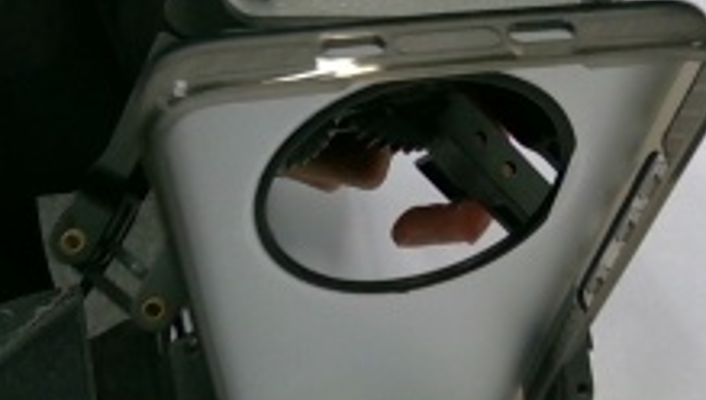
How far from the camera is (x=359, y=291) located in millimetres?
136

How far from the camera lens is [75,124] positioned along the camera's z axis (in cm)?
27.5

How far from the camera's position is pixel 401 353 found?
6.10 inches

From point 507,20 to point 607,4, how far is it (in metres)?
0.014

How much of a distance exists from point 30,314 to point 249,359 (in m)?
0.072

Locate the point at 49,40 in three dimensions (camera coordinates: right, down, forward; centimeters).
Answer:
(-10.8, -5.7, 25.9)

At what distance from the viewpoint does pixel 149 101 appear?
0.317ft

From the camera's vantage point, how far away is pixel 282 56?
0.095 metres

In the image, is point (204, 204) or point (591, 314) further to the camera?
point (591, 314)

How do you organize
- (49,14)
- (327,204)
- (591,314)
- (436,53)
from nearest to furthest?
1. (436,53)
2. (591,314)
3. (49,14)
4. (327,204)

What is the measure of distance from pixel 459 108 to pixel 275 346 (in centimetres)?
6.9

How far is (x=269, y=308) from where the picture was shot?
134 mm

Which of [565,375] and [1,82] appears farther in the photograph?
[1,82]

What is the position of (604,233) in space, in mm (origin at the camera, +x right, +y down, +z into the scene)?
(48, 7, 132)

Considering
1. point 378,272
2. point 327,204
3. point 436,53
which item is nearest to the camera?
point 436,53

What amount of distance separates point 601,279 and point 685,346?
0.156 metres

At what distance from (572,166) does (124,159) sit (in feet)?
0.298

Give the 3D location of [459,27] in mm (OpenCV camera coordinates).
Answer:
(15, -23, 98)

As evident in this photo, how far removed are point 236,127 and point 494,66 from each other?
37mm

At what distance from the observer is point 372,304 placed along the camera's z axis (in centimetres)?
13.9

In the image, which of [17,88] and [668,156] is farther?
[17,88]

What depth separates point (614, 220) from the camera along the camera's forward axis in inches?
5.08

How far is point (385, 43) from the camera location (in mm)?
95
